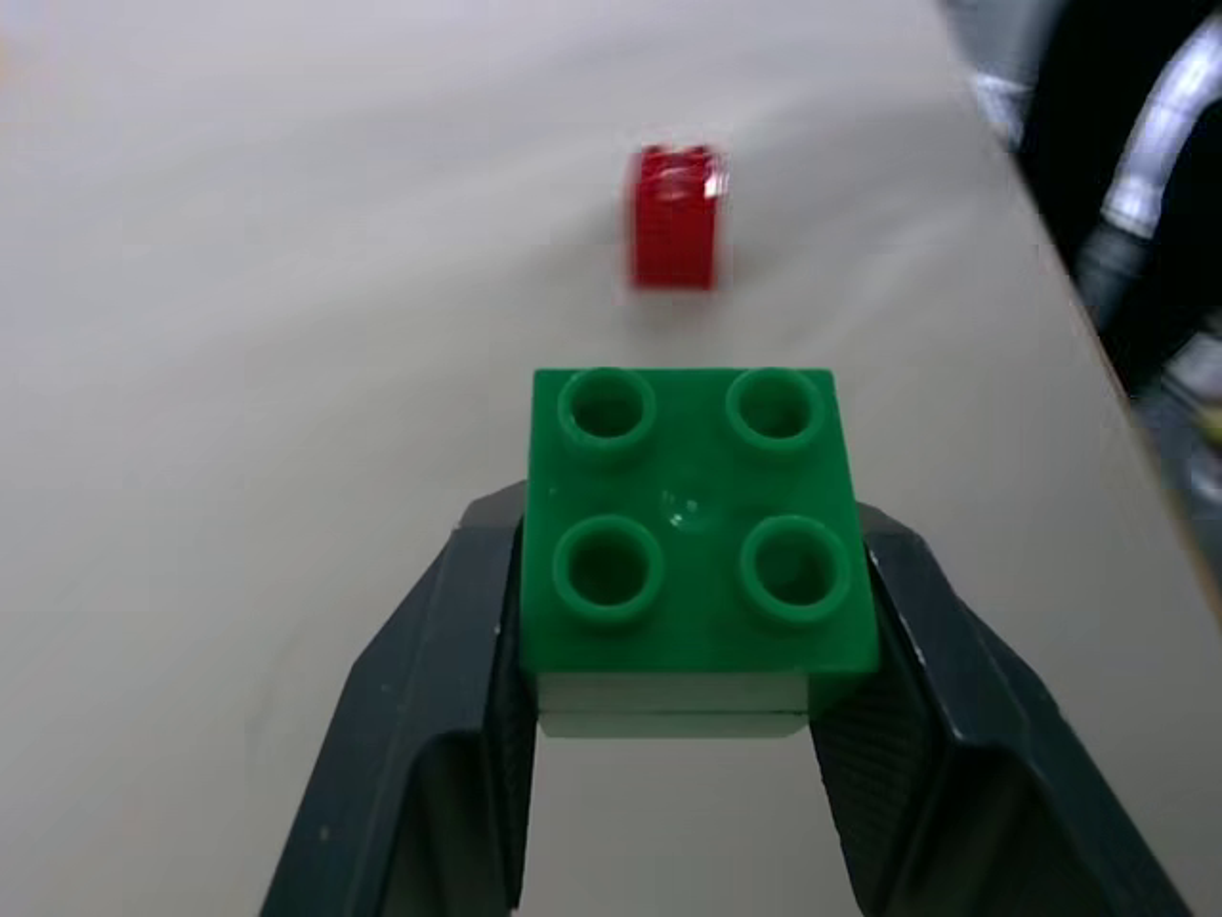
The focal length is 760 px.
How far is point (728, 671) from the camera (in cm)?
6.7
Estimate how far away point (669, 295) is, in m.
0.263
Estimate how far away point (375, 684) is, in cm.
6.2
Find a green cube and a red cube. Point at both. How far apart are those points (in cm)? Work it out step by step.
Green cube: pixel (697, 600), depth ≈ 6.9 cm
Red cube: pixel (676, 182), depth ≈ 25.4 cm
Gap in the image plane ≈ 10.8 cm
Depth gap = 25.4 - 6.9 = 18.5 cm
Straight-line distance = √(gap in the image plane² + depth gap²) = √(10.8² + 18.5²) = 21.4 cm
